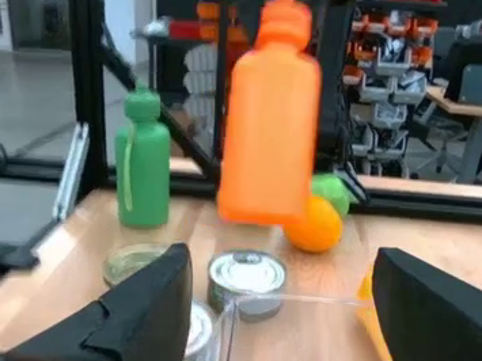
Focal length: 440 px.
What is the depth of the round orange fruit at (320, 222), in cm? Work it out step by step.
Real size ≈ 6.7 cm
Opposite edges: (298, 247), (334, 208)
Size in pixels = √((334 - 298)² + (247 - 208)²) = 53 px
Depth = focal length · real size / size in pixels = 440 · 6.7 / 53 = 55.6 cm
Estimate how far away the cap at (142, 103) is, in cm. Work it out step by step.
Real size ≈ 4.4 cm
Opposite edges: (125, 103), (160, 103)
Size in pixels = 160 - 125 = 35 px
Depth = focal length · real size / size in pixels = 440 · 4.4 / 35 = 55.3 cm
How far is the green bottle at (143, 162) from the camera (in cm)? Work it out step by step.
Real size ≈ 18.3 cm
Opposite edges: (143, 88), (143, 227)
Size in pixels = 227 - 88 = 139 px
Depth = focal length · real size / size in pixels = 440 · 18.3 / 139 = 57.9 cm
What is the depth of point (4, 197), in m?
2.575
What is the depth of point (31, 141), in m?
3.237
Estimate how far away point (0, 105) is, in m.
4.074
